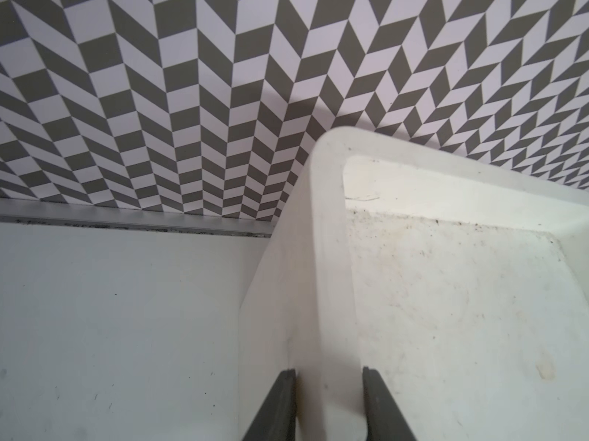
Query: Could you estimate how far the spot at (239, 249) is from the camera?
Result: The camera is 14.6 in from the spot at (239, 249).
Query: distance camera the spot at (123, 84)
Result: Somewhere near 8.9 in.
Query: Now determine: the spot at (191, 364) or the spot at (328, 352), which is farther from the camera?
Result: It's the spot at (191, 364).
